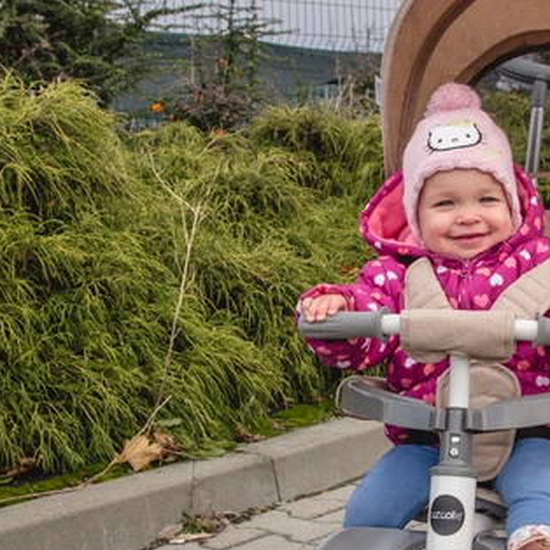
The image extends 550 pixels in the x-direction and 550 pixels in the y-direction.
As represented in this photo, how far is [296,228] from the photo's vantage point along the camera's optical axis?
288 inches

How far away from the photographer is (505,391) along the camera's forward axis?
10.8 ft

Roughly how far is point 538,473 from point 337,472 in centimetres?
268

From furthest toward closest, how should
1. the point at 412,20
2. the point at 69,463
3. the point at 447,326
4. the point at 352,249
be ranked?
the point at 352,249 > the point at 69,463 > the point at 412,20 > the point at 447,326

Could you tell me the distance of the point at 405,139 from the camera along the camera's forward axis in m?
4.04

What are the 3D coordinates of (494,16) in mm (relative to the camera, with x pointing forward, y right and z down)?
(3957, 604, -709)

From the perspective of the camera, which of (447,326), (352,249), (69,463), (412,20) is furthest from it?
(352,249)

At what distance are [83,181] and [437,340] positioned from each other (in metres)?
3.25

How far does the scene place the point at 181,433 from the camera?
5581 mm

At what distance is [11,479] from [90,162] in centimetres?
149

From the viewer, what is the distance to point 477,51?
404 centimetres

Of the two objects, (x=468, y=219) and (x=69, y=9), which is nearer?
(x=468, y=219)

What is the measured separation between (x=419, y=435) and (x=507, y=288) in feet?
1.38

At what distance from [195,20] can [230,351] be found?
480 centimetres

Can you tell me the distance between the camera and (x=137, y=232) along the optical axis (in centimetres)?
626

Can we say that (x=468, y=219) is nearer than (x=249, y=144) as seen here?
Yes

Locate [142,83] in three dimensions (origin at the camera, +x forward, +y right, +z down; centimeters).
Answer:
(939, -84, -122)

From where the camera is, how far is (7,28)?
8434 mm

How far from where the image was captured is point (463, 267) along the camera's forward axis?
3.45m

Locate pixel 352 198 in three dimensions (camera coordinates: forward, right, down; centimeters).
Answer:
(820, 44, -43)

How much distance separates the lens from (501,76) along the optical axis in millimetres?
4201

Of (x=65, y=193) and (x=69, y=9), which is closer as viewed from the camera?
(x=65, y=193)

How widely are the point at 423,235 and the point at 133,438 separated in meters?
2.26
